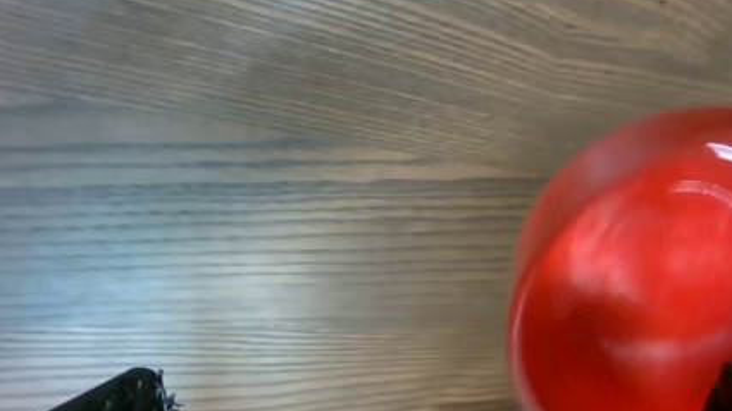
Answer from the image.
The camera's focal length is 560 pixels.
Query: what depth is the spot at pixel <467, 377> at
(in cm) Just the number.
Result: 39.6
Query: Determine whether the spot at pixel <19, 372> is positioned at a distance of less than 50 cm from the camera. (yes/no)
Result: yes
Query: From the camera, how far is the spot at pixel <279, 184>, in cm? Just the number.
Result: 30.2
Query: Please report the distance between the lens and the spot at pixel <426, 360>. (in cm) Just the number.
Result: 38.0
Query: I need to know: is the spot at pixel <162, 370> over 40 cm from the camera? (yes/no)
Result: no
